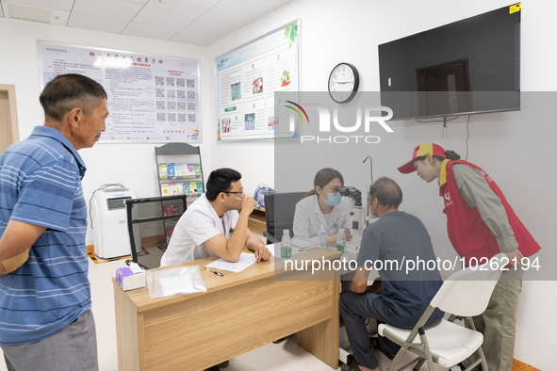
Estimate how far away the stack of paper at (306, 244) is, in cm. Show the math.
Edges: (291, 240), (317, 246)
Real size ≈ 18.7 cm
Apparent size = √((317 - 291)² + (246 - 240)²) = 27 px
Focal length ≈ 360 px
Depth = focal length × real size / apparent size = 360 × 18.7 / 27 = 249.3 cm
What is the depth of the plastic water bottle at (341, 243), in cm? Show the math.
Edges: (342, 228), (342, 255)
Real size ≈ 17.8 cm
Apparent size = 255 - 228 = 27 px
Depth = focal length × real size / apparent size = 360 × 17.8 / 27 = 237.3 cm
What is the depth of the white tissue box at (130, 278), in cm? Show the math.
Edges: (115, 277), (145, 277)
Real size ≈ 14.0 cm
Apparent size = 145 - 115 = 30 px
Depth = focal length × real size / apparent size = 360 × 14.0 / 30 = 168.0 cm
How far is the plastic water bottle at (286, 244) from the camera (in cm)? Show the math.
Edges: (286, 229), (286, 258)
Real size ≈ 18.1 cm
Apparent size = 258 - 229 = 29 px
Depth = focal length × real size / apparent size = 360 × 18.1 / 29 = 224.7 cm
